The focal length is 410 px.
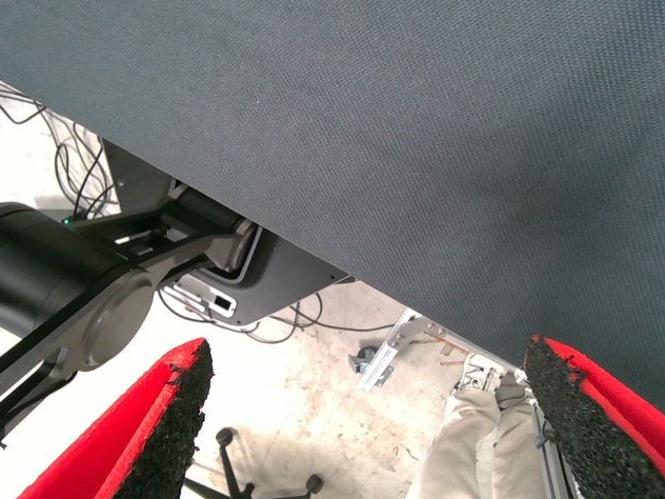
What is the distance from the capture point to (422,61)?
11.1 cm

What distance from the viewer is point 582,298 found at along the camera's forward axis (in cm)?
12.4

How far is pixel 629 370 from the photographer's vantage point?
128mm

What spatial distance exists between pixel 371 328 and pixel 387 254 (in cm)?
111.8

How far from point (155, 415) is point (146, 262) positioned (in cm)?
49.4

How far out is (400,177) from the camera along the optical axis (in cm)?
12.6

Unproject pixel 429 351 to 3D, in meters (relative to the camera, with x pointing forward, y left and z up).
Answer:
(1.200, -0.290, -0.302)

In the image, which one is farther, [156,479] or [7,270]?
[7,270]

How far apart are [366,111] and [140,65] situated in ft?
0.259

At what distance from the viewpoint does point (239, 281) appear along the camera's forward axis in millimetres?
854

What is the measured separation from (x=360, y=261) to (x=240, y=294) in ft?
2.561

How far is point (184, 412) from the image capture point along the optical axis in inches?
3.05

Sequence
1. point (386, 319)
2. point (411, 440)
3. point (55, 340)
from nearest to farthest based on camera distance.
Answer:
1. point (55, 340)
2. point (386, 319)
3. point (411, 440)

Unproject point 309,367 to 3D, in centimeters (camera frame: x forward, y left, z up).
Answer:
(136.9, 7.6, -40.1)

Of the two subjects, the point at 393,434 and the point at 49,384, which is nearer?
the point at 49,384

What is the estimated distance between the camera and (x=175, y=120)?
14.1 centimetres

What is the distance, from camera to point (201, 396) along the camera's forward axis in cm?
8.7

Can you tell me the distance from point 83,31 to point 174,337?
1458 millimetres

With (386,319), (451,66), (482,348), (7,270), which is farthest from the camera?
(386,319)

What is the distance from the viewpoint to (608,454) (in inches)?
2.63

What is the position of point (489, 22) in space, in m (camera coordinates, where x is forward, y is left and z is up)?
(0.103, -0.040, 0.058)

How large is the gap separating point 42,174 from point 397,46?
151.0 cm

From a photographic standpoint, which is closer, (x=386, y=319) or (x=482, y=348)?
(x=482, y=348)
